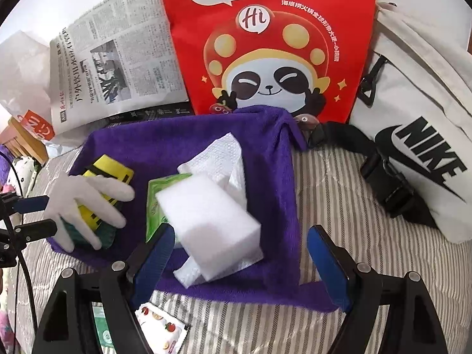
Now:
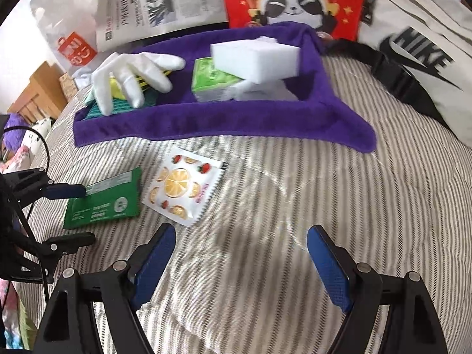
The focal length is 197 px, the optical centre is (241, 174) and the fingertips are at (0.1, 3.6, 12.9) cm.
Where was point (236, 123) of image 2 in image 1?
[193, 286]
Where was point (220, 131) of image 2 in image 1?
[179, 290]
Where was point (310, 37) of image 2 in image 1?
[289, 132]
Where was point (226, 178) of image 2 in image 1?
[189, 338]
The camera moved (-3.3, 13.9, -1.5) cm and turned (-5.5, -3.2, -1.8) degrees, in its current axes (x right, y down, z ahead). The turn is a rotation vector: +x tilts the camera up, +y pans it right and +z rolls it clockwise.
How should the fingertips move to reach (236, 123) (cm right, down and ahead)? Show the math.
Match in image 1: (193, 286)
Lens distortion: too large to triangulate
Estimated depth ≈ 17.4 cm
Right of the camera = (x − centre x) × depth ÷ focal length = (236 − 241) × 17.4 ÷ 197 = -0.4 cm
Down from the camera = (y − centre y) × depth ÷ focal length = (123 − 174) × 17.4 ÷ 197 = -4.5 cm
From the fingertips = (right, down, depth) − fingertips = (-0.4, -4.5, 17.4) − (0.1, 3.6, 12.9) = (-0.5, -8.1, 4.5) cm
Between the fingers? no
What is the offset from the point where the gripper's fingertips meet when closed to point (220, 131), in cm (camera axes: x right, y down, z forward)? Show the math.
Match in image 1: (179, 290)
Lens distortion: too large to triangulate
Estimated depth ≈ 18.5 cm
Right of the camera = (x − centre x) × depth ÷ focal length = (220 − 241) × 18.5 ÷ 197 = -2.0 cm
Down from the camera = (y − centre y) × depth ÷ focal length = (131 − 174) × 18.5 ÷ 197 = -4.0 cm
From the fingertips = (right, down, depth) − fingertips = (-2.0, -4.0, 18.5) − (0.1, 3.6, 12.9) = (-2.1, -7.6, 5.6) cm
Between the fingers? no
